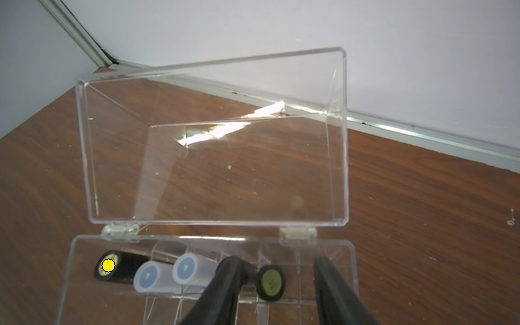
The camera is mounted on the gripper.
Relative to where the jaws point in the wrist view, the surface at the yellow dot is 3.1 centimetres down.
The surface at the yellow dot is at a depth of 12.9 centimetres.
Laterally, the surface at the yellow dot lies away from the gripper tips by 11.5 centimetres left.
